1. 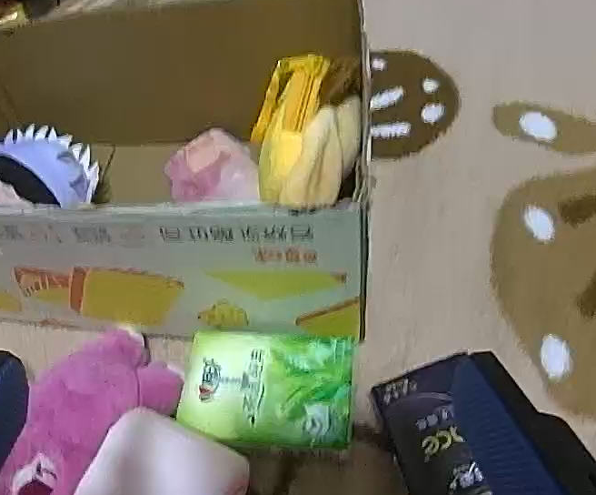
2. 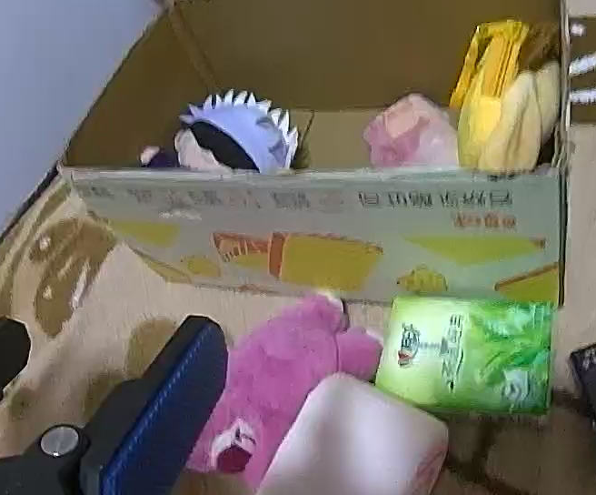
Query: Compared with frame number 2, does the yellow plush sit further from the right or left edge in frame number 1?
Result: right
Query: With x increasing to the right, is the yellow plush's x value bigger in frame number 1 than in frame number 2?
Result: no
